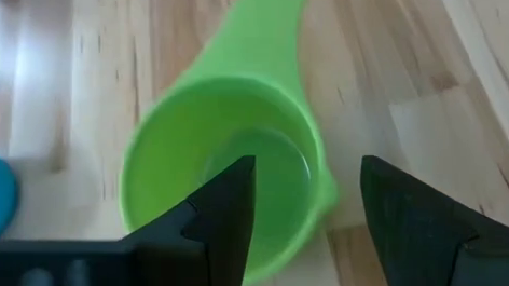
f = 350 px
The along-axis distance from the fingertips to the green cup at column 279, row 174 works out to 0.051 metres.
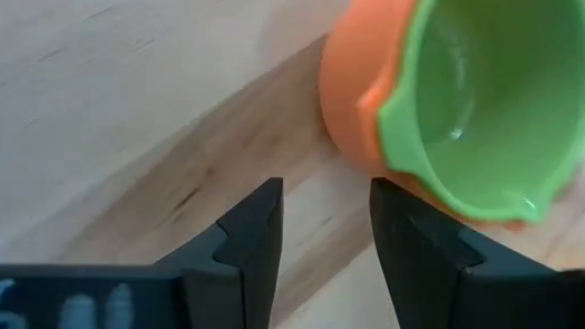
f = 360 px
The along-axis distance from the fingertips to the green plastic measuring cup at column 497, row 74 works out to 0.039 metres.
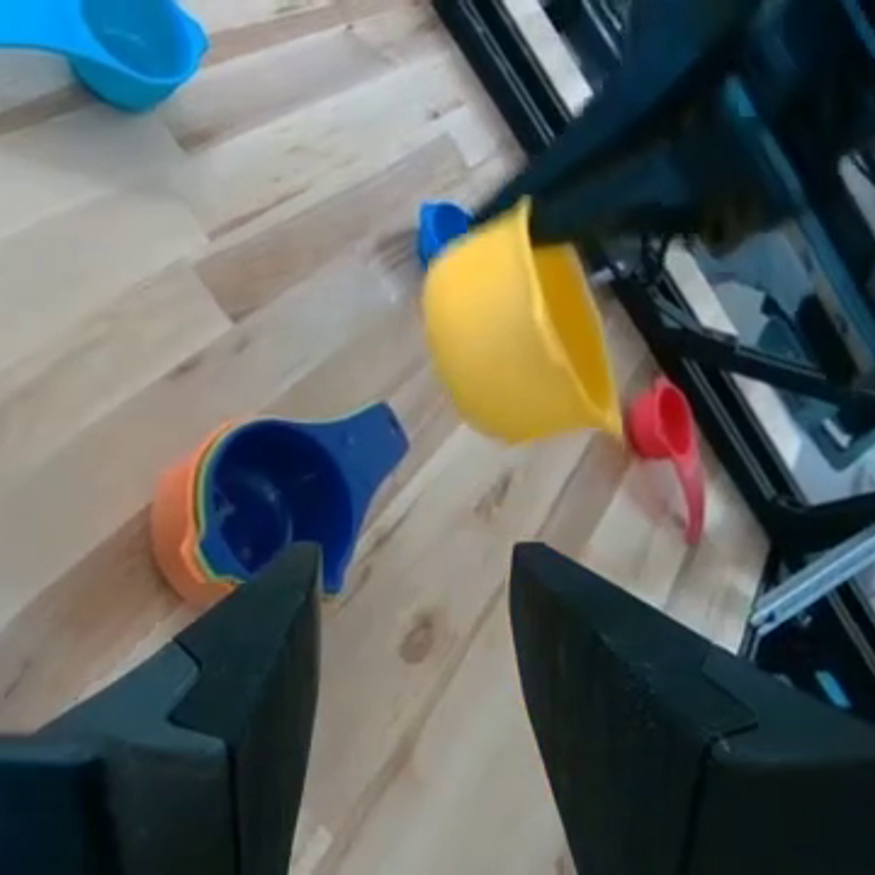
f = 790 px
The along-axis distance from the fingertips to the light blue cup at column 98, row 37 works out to 0.341 metres.
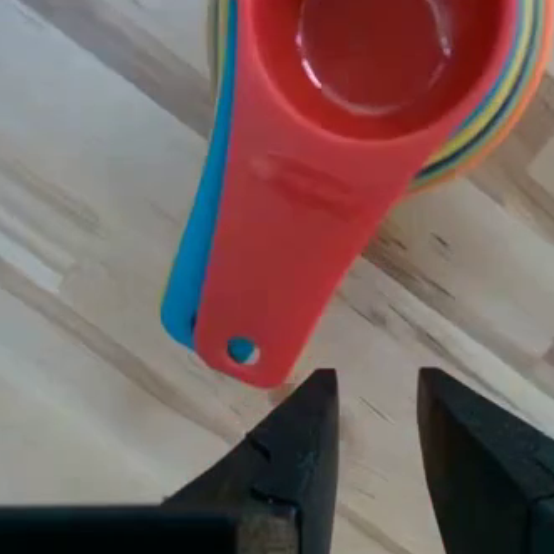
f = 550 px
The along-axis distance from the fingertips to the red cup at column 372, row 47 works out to 0.044 metres.
